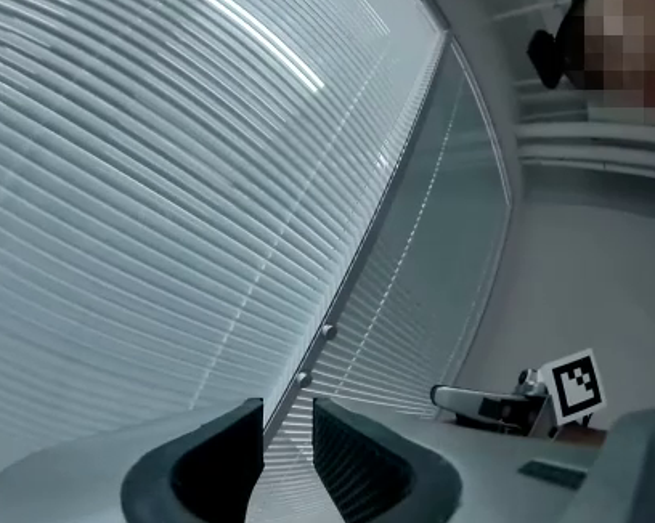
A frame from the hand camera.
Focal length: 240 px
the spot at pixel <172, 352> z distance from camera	0.31 m
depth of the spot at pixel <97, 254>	0.23 m
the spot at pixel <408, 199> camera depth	0.65 m
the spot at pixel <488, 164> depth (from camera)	1.11 m
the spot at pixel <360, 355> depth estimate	0.60 m
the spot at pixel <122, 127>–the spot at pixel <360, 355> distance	0.67 m
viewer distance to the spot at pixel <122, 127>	0.23 m
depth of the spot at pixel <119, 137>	0.23 m
